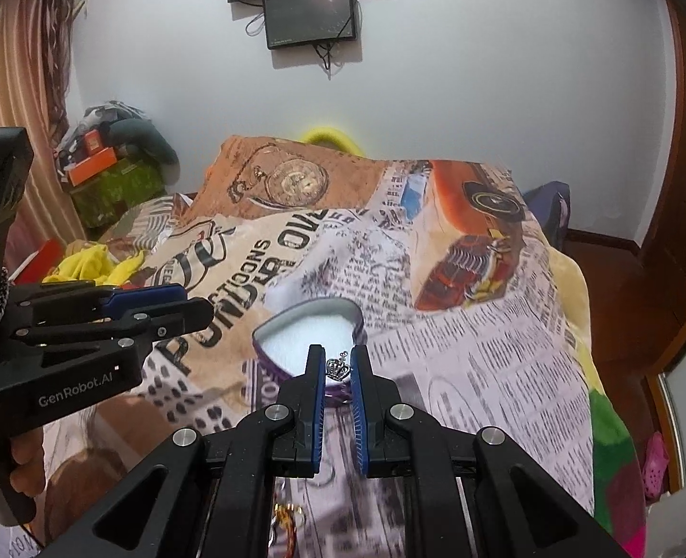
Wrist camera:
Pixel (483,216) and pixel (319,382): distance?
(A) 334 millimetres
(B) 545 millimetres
(B) 545 millimetres

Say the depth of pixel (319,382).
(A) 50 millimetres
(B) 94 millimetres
(B) 94 millimetres

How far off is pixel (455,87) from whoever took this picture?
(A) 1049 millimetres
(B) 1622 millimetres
(A) 1049 millimetres

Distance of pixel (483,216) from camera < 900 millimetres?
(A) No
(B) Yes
(B) Yes

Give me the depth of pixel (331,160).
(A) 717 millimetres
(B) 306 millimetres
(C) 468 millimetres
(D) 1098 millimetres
(A) 717 millimetres

